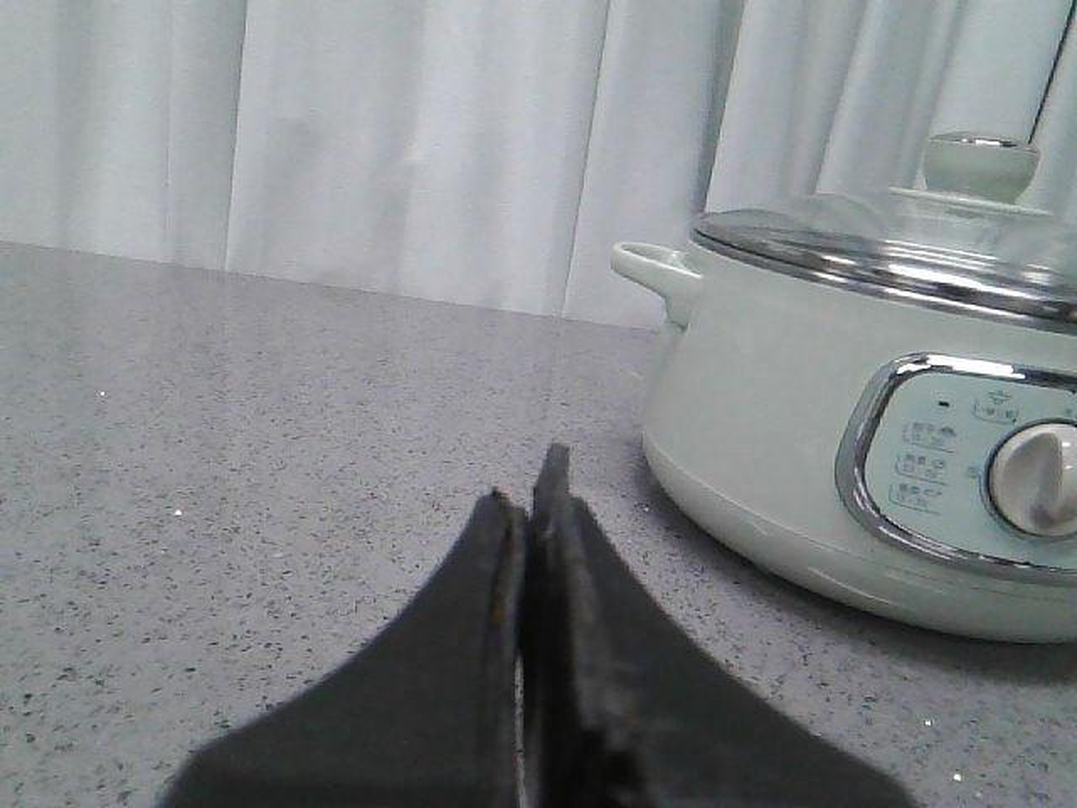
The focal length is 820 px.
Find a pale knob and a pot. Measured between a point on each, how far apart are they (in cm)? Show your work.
Pale knob: at (981, 164), depth ≈ 36.1 cm
Pot: at (808, 421), depth ≈ 31.2 cm
Difference across the image ≈ 14.1 cm
Depth difference = 36.1 - 31.2 = 4.9 cm
Distance = √(difference across the image² + depth difference²) = √(14.1² + 4.9²) = 14.9 cm
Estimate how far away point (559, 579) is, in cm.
9.9
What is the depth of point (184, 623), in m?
0.271
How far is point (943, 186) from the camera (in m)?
0.371
